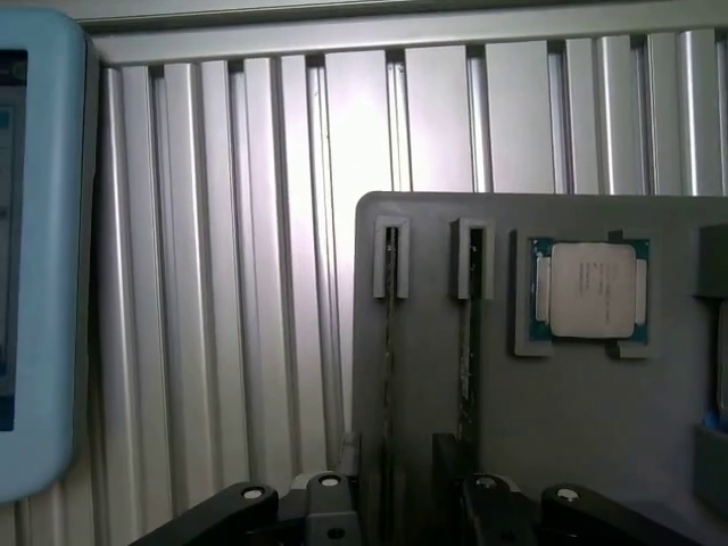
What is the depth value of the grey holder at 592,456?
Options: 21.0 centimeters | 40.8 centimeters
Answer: 21.0 centimeters
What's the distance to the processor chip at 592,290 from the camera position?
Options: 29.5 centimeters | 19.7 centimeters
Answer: 19.7 centimeters
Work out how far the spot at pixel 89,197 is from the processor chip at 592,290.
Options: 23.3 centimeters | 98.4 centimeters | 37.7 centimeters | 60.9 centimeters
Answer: 23.3 centimeters
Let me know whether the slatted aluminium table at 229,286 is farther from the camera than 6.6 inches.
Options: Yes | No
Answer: Yes
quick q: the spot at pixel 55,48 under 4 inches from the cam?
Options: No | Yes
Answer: No
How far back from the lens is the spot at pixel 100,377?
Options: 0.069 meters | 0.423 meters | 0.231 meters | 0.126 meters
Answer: 0.231 meters
